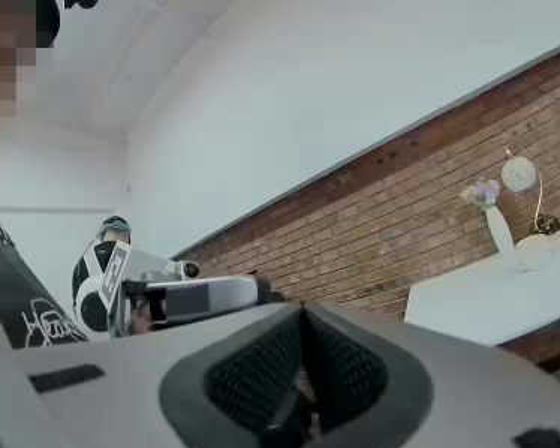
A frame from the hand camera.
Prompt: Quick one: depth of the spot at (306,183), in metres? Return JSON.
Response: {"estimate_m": 1.176}

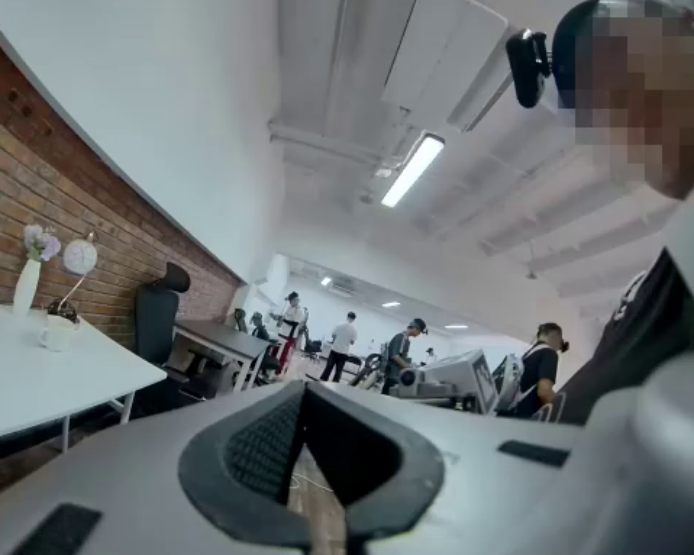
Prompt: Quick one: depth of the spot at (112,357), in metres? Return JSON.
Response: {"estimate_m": 0.500}

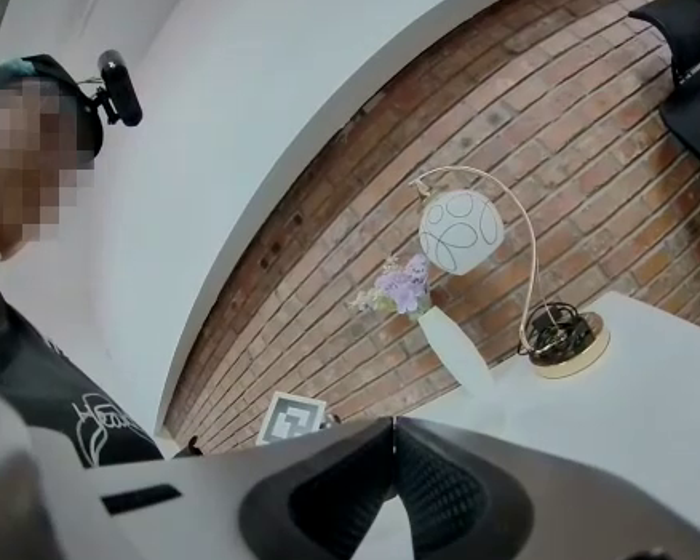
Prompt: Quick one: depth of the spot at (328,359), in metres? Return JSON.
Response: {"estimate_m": 0.733}

